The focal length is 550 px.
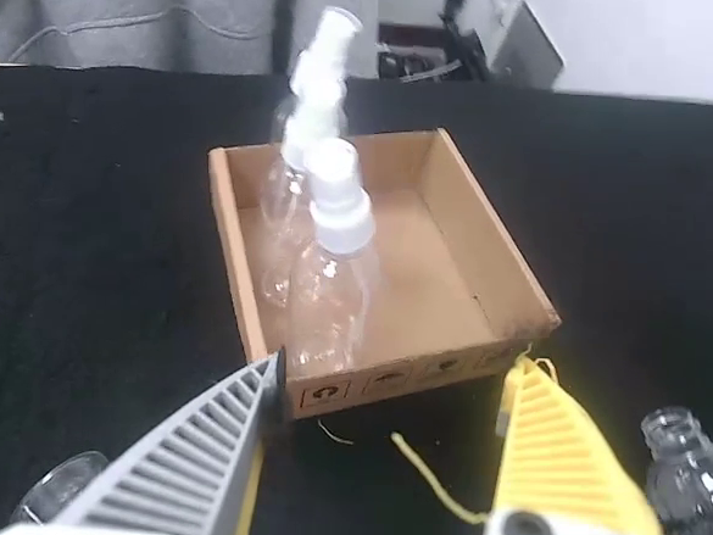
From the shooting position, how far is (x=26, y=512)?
0.241 metres

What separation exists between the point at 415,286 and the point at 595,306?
0.119 meters

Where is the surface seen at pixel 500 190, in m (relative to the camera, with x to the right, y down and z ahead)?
(0.108, -0.058, 0.417)

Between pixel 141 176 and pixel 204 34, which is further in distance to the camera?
pixel 204 34

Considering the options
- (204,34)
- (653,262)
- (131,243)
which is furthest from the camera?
(204,34)

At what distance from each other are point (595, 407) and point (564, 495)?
260 mm

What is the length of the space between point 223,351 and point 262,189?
111 millimetres

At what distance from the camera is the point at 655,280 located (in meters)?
0.385

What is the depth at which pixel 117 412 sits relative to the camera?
0.279m

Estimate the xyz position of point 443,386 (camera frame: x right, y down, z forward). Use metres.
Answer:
(0.049, 0.068, 0.314)

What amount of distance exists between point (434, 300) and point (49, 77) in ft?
1.098

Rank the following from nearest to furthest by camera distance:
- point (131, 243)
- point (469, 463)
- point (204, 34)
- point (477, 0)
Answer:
1. point (469, 463)
2. point (131, 243)
3. point (204, 34)
4. point (477, 0)

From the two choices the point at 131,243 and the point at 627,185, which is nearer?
the point at 131,243

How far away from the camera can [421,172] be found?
396mm

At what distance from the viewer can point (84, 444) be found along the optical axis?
10.54 inches

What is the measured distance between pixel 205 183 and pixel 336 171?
8.37 inches

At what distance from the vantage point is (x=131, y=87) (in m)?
0.422

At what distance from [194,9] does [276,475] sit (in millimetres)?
496

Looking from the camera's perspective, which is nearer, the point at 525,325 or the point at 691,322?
the point at 525,325

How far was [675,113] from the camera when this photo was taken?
50.5cm

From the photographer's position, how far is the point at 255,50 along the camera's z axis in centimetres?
61.0

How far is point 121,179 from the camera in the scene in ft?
1.211

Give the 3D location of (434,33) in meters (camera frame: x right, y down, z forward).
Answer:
(0.245, -0.737, 1.745)
